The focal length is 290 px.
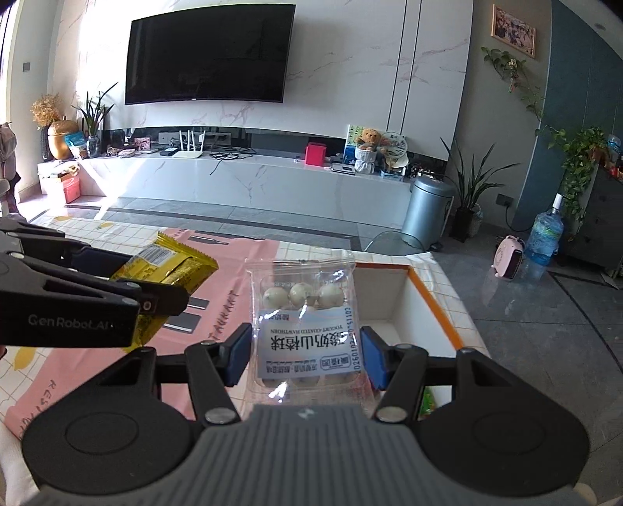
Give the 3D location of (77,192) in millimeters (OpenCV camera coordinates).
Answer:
(-1843, -564, 1748)

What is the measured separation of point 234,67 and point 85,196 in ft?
4.996

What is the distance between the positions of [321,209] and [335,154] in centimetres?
43.1

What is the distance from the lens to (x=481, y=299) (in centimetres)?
129.8

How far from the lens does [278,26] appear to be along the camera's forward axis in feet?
4.364

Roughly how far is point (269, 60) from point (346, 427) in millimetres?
1910

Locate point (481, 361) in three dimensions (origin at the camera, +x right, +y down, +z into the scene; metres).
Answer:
(0.054, 0.031, 0.076)

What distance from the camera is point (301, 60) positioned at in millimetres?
1532

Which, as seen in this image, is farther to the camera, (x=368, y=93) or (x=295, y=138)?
(x=295, y=138)

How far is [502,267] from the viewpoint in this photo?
58.11 inches

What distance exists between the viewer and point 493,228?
2018 millimetres

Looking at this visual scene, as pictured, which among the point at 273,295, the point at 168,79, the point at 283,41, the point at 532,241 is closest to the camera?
the point at 273,295

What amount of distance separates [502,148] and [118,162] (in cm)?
280.8

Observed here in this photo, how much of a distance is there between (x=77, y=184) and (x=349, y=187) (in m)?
2.095

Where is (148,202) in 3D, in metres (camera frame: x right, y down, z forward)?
(-1.093, -0.413, 1.775)

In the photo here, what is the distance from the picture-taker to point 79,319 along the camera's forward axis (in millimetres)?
77

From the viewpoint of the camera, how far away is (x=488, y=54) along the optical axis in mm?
1356

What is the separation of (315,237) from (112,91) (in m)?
1.944

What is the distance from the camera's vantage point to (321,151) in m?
1.786

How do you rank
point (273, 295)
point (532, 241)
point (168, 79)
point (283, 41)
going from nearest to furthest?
point (273, 295)
point (283, 41)
point (168, 79)
point (532, 241)

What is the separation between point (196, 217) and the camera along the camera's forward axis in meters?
1.663

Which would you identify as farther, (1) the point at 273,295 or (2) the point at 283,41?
(2) the point at 283,41

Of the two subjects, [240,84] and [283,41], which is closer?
[283,41]
